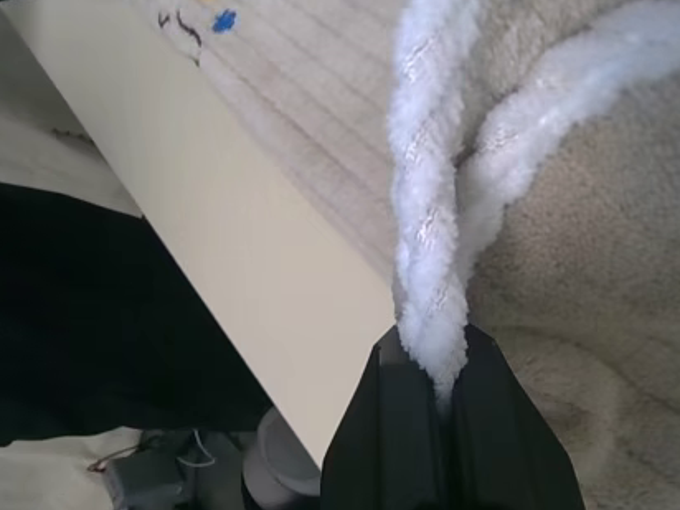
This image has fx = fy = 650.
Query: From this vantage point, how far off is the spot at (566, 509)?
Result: Approximately 7.7 centimeters
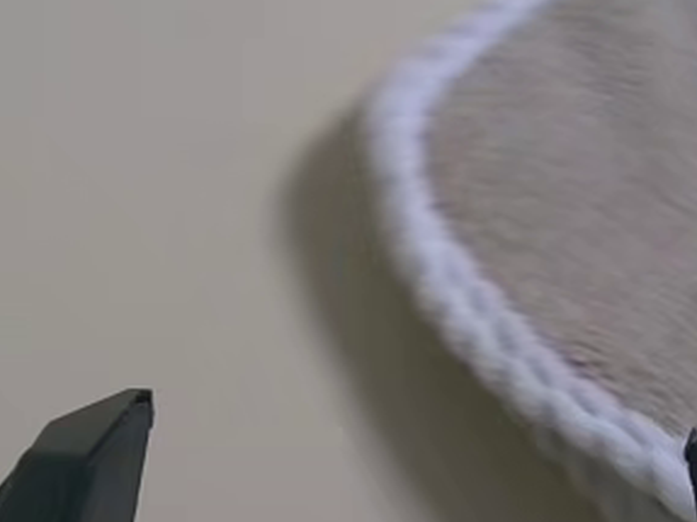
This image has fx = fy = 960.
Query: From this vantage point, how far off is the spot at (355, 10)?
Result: Approximately 20.8 centimeters
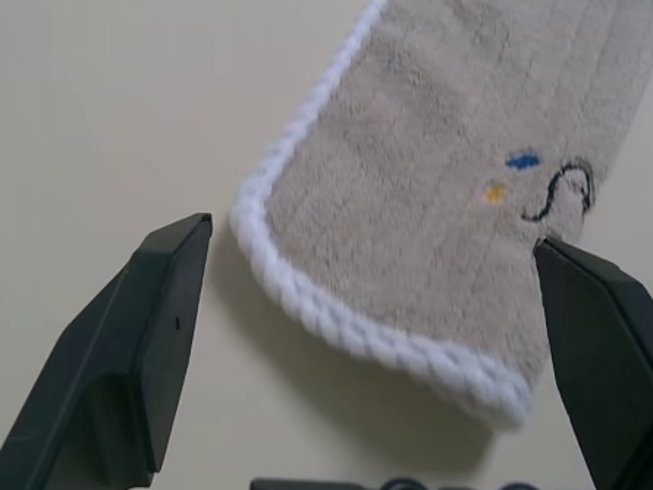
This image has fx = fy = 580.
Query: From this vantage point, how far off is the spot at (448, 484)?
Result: Approximately 16.8 centimeters
